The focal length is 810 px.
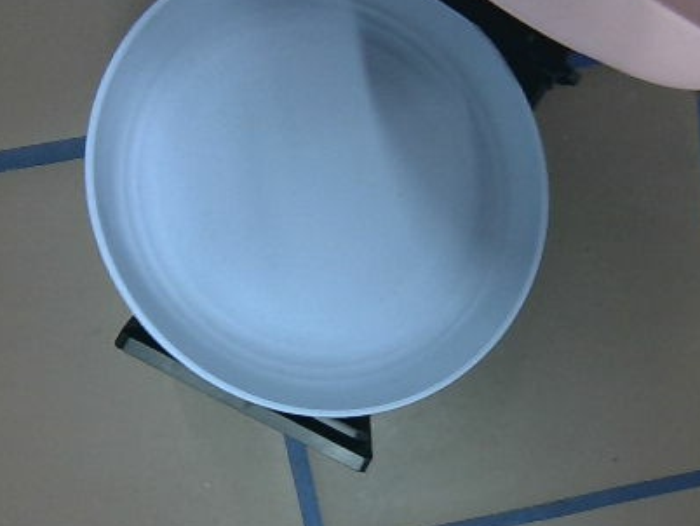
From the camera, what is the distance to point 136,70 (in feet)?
1.174

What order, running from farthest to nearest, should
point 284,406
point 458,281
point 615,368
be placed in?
point 615,368
point 458,281
point 284,406

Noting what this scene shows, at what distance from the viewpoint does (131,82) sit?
14.12 inches

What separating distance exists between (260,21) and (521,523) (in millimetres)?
289

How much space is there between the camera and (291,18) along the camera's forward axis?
0.369 m

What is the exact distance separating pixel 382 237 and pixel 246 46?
0.108m

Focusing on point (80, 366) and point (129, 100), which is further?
point (80, 366)

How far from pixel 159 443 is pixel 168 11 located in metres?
0.205

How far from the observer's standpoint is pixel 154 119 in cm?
37.1

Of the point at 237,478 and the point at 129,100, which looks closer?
the point at 129,100

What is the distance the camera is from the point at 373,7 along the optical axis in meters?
0.364

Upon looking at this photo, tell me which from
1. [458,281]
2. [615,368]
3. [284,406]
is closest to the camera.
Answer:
[284,406]

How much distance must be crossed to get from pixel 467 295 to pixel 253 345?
0.104 meters

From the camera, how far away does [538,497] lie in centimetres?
42.5

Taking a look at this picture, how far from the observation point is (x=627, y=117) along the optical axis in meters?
0.391

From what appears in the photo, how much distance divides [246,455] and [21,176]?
0.171m

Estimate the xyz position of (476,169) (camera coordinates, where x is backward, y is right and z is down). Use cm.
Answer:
(-38.3, 6.0, -4.4)

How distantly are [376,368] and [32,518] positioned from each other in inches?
7.51

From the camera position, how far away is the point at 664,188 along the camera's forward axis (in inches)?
15.70

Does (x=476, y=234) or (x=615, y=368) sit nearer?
(x=476, y=234)

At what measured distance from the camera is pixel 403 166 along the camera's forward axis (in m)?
0.384

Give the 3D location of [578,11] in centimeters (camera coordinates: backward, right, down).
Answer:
(-22.9, 6.5, -7.2)

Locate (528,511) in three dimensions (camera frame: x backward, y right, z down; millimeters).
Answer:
(-428, 96, 134)
